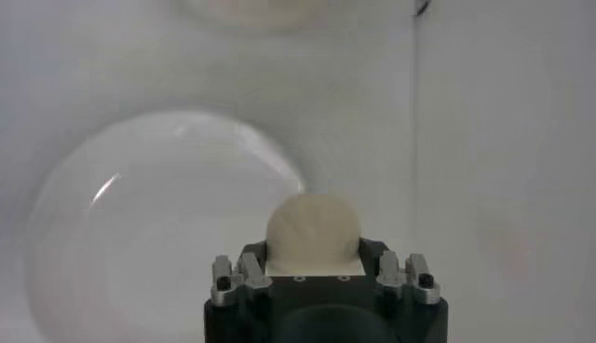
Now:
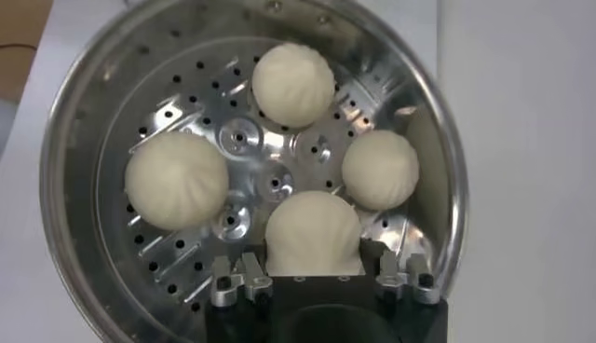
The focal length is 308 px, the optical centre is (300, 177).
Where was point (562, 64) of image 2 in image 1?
out of view
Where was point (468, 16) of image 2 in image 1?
out of view
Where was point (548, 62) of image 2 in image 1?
out of view
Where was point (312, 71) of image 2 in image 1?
out of view
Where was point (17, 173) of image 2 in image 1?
out of view
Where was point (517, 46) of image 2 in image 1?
out of view
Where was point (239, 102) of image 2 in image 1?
out of view
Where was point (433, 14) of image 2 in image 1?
out of view
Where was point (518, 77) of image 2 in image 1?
out of view
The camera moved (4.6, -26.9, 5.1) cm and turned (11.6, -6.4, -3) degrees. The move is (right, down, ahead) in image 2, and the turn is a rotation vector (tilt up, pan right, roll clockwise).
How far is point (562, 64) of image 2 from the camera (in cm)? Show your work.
In image 1: out of view, so can't triangulate
Depth ≈ 45.5 cm
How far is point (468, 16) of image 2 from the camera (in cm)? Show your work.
In image 1: out of view, so can't triangulate
Depth ≈ 53.2 cm
